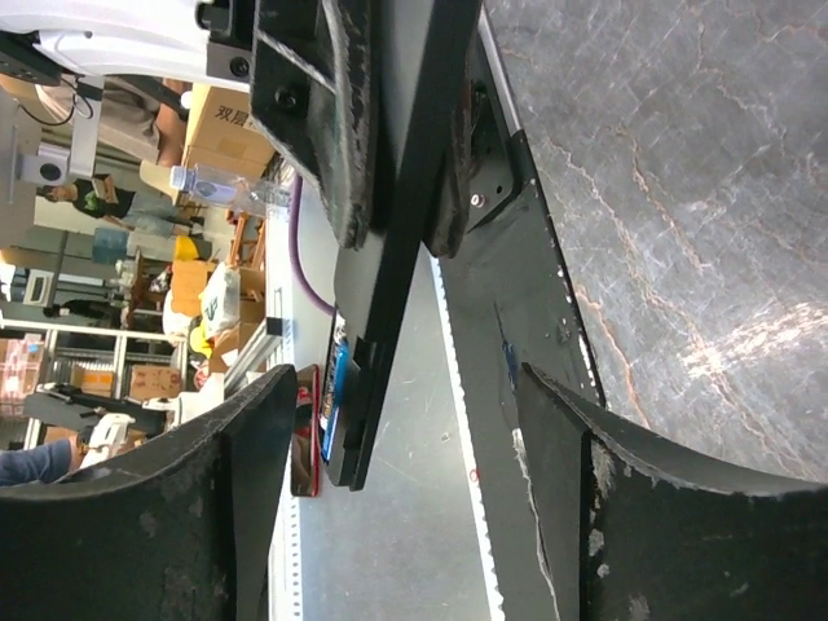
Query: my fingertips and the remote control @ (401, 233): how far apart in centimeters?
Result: 5.5 centimeters
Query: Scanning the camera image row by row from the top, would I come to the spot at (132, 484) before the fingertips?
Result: no
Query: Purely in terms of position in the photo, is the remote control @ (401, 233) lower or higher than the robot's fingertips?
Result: higher
